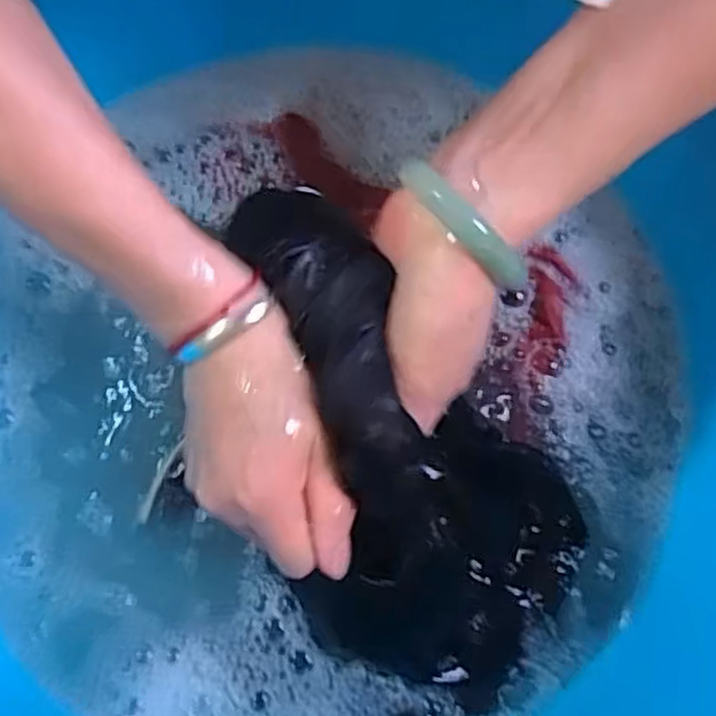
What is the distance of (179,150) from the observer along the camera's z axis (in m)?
0.45

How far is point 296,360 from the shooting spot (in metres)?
0.32

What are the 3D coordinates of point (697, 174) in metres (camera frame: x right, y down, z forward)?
(0.179, -0.097, 0.400)

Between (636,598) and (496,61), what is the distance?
1.049 ft

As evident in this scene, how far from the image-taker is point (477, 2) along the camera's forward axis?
45.7 cm

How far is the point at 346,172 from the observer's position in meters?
0.45

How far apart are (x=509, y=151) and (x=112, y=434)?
25.8 centimetres

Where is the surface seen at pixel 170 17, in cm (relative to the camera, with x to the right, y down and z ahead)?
(-11.2, -20.3, 44.6)

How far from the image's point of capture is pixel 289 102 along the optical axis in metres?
0.46

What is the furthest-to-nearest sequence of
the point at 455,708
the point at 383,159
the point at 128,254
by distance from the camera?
the point at 383,159 → the point at 455,708 → the point at 128,254

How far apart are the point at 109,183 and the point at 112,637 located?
229mm

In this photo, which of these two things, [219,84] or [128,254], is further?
[219,84]

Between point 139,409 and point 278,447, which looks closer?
point 278,447

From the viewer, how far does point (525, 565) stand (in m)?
0.40

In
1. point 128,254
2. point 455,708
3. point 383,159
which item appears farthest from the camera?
point 383,159

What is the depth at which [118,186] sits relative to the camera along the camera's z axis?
0.977ft

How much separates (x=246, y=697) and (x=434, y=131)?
333 millimetres

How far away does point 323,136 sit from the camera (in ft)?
1.50

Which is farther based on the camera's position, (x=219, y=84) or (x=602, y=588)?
(x=219, y=84)

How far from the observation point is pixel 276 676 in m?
0.39

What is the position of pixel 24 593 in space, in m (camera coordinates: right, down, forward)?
(-0.171, 0.120, 0.391)

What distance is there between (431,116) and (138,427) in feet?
0.83

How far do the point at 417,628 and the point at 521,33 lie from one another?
0.35m
